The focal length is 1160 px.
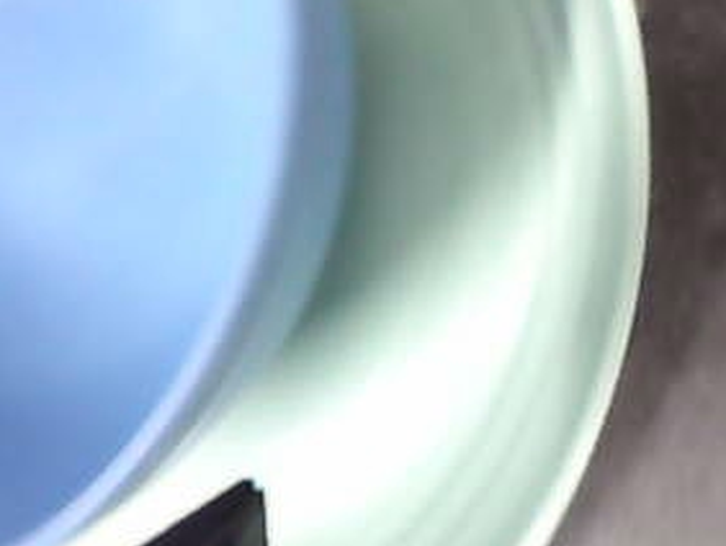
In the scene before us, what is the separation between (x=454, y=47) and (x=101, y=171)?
69 millimetres

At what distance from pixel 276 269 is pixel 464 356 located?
4.1cm

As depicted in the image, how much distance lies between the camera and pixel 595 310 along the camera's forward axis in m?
0.159

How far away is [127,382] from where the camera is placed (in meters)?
0.205

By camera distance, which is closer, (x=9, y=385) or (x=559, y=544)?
(x=559, y=544)

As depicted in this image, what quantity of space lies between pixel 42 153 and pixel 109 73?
19 mm

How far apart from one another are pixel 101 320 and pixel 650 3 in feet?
0.356

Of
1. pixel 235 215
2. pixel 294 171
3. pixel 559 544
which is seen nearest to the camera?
pixel 294 171

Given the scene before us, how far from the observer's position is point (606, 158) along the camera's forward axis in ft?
0.530

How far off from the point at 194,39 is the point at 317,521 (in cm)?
8.7

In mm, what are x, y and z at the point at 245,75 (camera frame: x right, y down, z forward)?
(-20, -34, 207)

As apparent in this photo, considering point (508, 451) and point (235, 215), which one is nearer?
point (508, 451)

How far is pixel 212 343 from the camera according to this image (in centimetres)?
15.1

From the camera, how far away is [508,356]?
0.185 meters

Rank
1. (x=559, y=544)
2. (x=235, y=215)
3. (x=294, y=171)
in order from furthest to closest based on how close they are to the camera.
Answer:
(x=235, y=215), (x=559, y=544), (x=294, y=171)

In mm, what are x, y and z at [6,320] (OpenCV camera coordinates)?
(-61, 8, 215)

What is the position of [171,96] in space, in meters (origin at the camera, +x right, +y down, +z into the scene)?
(-0.034, -0.031, 0.214)

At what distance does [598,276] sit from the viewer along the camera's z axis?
161 mm

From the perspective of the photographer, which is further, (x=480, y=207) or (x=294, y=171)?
(x=480, y=207)

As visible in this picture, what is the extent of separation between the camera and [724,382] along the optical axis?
0.173 m

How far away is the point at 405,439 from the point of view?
19.4cm

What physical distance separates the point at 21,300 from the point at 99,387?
0.024 meters

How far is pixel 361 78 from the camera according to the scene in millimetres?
201
